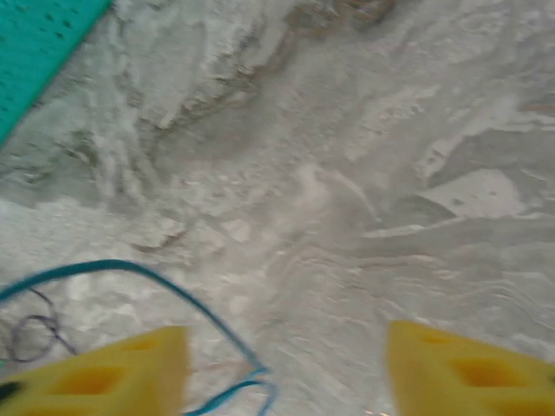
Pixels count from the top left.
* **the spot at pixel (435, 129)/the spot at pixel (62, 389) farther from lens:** the spot at pixel (435, 129)
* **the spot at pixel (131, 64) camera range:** 0.217 metres
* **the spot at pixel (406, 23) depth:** 0.154 metres
